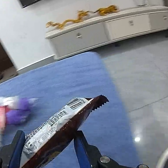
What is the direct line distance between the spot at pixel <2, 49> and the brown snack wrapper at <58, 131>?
2492 mm
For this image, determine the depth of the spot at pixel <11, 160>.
61 mm
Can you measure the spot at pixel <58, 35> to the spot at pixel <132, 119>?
1051 mm
